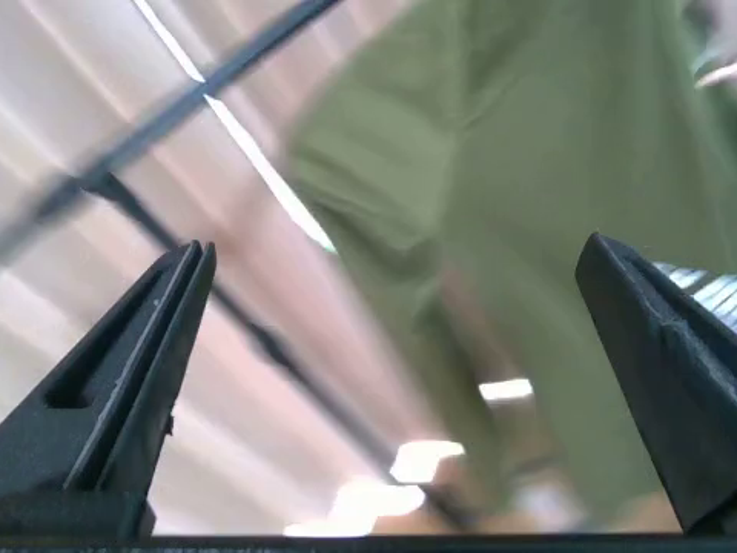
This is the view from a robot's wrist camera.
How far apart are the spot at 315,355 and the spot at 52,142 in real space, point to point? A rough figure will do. Estimated: 60 centimeters.
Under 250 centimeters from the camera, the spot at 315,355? Yes.
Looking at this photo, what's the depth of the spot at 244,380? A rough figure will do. Somewhere near 103 centimeters.
